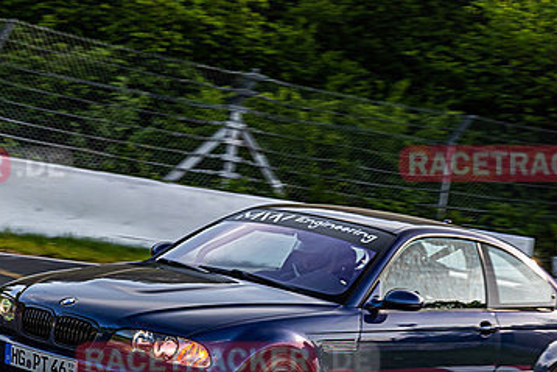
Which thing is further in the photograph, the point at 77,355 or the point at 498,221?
the point at 498,221

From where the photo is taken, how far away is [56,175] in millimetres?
16990

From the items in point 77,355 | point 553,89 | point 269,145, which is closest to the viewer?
point 77,355

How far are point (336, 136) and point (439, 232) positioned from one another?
10.7m

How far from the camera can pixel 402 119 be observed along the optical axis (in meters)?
20.0

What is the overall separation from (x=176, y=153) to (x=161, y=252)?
9.38m

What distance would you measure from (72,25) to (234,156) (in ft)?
15.6

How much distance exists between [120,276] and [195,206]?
9.56 meters

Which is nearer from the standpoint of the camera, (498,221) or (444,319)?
(444,319)

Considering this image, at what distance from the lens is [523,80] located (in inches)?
904

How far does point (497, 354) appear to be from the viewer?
861 centimetres

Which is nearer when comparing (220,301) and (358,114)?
(220,301)

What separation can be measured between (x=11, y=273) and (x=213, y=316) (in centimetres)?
701

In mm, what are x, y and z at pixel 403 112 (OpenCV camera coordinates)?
(1871, -1093, 20127)

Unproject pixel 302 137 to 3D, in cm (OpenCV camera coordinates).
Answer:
(34, -68, 1888)

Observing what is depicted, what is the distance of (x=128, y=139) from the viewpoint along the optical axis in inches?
697

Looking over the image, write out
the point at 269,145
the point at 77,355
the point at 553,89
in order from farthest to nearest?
the point at 553,89 > the point at 269,145 > the point at 77,355

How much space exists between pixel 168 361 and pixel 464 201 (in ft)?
44.7

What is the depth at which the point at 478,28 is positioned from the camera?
2380 cm

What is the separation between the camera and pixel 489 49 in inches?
921

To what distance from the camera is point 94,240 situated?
17.0 m

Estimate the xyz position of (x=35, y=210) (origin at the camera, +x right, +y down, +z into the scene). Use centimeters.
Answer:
(-306, 31, 1674)

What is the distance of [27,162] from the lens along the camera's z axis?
16.9 m
